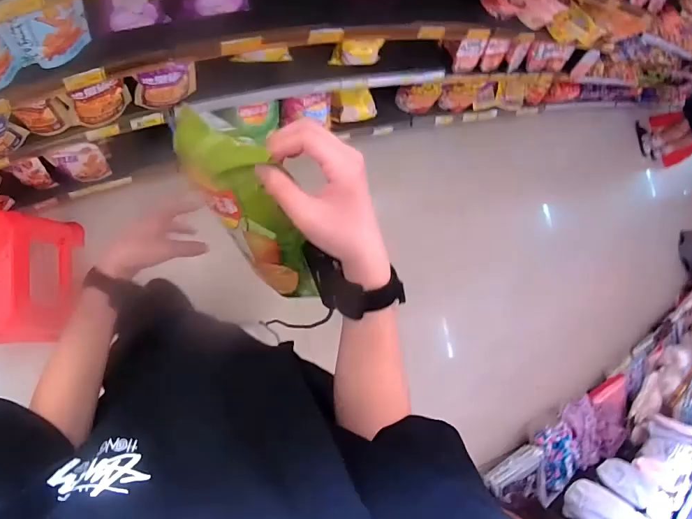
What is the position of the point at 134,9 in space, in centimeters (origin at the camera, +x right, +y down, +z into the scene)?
(-35.9, -47.3, 62.8)

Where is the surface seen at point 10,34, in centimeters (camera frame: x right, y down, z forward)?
(-54.2, -40.4, 49.3)

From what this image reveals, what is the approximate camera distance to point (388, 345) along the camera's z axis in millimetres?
381

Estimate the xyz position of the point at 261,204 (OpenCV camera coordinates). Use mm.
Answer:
(-71, -46, 354)

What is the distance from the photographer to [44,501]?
0.175 m

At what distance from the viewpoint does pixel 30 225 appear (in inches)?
32.34

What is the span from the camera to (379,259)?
14.07 inches

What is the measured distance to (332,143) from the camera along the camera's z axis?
0.313 meters

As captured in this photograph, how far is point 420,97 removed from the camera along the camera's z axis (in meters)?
1.458

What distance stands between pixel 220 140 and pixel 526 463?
5.399 feet

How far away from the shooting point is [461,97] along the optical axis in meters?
1.555

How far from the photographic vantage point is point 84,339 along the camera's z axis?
1.219 feet

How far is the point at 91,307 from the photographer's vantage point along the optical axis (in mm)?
392
